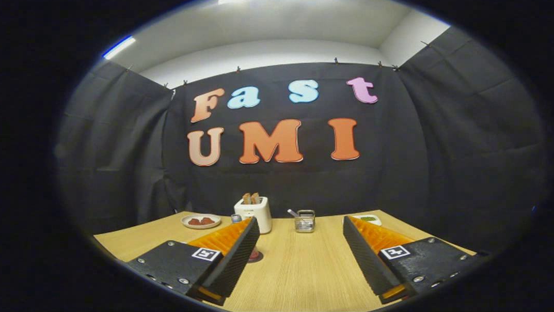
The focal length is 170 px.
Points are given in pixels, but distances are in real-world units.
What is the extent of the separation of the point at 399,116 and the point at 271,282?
1.17 meters

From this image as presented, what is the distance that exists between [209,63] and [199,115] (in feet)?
2.80

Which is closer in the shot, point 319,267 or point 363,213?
point 319,267

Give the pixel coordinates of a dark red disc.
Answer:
(255, 256)

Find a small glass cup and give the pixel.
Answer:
(304, 220)

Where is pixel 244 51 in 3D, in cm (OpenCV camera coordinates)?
(-37.8, -124.8, 142.2)

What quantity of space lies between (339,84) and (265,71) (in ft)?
1.70

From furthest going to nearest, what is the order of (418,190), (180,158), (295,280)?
(180,158) → (418,190) → (295,280)

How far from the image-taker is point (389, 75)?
89.1cm

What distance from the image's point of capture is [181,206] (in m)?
1.05

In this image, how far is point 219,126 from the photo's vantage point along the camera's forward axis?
1.07 meters

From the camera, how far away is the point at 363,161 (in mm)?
902

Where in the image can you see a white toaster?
(254,213)

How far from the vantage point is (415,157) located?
809 millimetres

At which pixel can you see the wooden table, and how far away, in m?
(291,273), 0.355 m

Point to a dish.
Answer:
[369, 219]

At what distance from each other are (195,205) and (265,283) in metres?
0.94

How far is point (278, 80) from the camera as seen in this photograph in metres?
1.03

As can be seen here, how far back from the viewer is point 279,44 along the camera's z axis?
1415 millimetres

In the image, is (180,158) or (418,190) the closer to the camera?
(418,190)

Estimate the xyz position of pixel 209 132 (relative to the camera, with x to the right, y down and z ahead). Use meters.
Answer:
(-0.463, -0.184, 1.080)

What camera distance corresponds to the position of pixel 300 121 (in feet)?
3.21
